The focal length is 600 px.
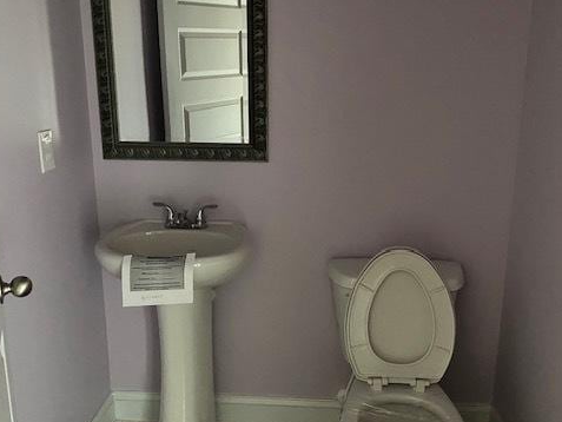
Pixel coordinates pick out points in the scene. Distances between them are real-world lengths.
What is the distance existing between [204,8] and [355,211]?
83cm

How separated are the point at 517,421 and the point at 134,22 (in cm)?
180

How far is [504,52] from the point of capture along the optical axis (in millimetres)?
1889

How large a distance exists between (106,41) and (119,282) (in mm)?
842

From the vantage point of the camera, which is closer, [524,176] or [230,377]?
[524,176]

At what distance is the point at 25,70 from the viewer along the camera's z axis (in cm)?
163

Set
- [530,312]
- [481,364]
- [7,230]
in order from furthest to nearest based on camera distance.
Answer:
[481,364] > [530,312] > [7,230]

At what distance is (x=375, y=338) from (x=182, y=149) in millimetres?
895

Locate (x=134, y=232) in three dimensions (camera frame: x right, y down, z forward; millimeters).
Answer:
(-484, 72, 1999)

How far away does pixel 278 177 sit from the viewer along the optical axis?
6.74ft

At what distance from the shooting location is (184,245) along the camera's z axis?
6.59ft

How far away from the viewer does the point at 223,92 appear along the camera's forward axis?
200 cm

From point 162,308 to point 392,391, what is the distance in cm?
77

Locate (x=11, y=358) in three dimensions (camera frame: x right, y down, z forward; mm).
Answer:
(-695, 381, 1563)

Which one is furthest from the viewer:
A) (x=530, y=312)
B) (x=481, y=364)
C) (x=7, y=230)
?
(x=481, y=364)

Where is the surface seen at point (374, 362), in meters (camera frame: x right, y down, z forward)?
(0.29, 0.47, 1.87)

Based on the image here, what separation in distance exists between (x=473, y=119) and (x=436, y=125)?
0.12m

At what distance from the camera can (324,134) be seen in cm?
200

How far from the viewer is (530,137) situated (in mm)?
1844

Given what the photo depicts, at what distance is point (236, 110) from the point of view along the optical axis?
200cm

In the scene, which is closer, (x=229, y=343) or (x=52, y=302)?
(x=52, y=302)

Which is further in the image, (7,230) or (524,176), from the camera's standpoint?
(524,176)

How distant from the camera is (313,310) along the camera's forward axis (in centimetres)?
217
